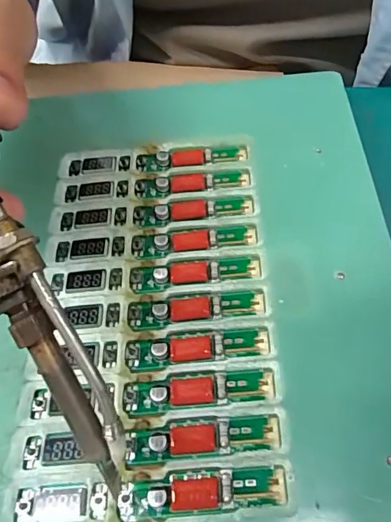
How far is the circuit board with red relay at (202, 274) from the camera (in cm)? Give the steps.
Endpoints: (128, 282), (261, 264)
Real size ≈ 5.9 cm
Size in the image = √((261 − 128)² + (282 − 264)²) = 134 px
Focal length ≈ 450 px
Depth = focal length × real size ÷ size in the image = 450 × 5.9 ÷ 134 = 19.8 cm
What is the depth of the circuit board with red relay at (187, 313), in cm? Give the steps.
Endpoints: (126, 319), (265, 299)
Real size ≈ 5.9 cm
Size in the image = √((265 − 126)² + (319 − 299)²) = 140 px
Depth = focal length × real size ÷ size in the image = 450 × 5.9 ÷ 140 = 19.0 cm
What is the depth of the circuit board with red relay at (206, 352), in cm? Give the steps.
Endpoints: (124, 357), (270, 340)
Real size ≈ 5.9 cm
Size in the image = √((270 − 124)² + (357 − 340)²) = 147 px
Depth = focal length × real size ÷ size in the image = 450 × 5.9 ÷ 147 = 18.1 cm
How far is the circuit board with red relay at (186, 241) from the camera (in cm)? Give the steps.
Endpoints: (131, 248), (256, 232)
Real size ≈ 5.8 cm
Size in the image = √((256 − 131)² + (248 − 232)²) = 126 px
Depth = focal length × real size ÷ size in the image = 450 × 5.8 ÷ 126 = 20.7 cm
